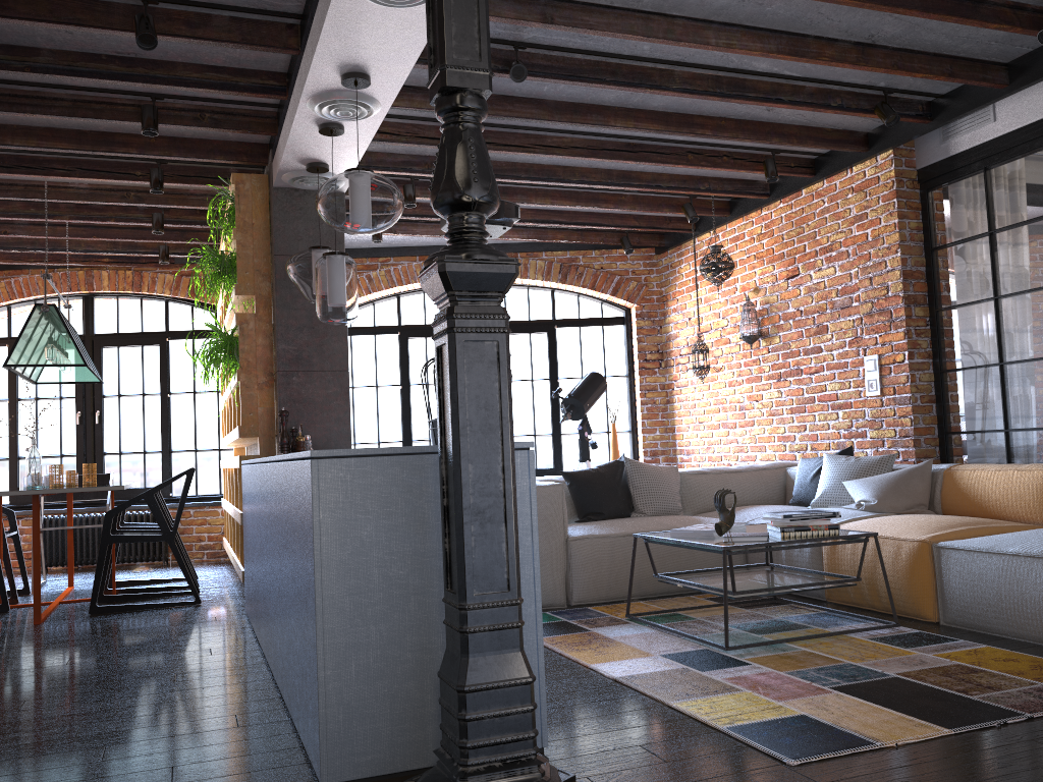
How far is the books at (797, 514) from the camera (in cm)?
387.7
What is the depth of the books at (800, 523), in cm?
389.6
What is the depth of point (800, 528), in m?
3.859
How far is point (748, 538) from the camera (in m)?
3.739
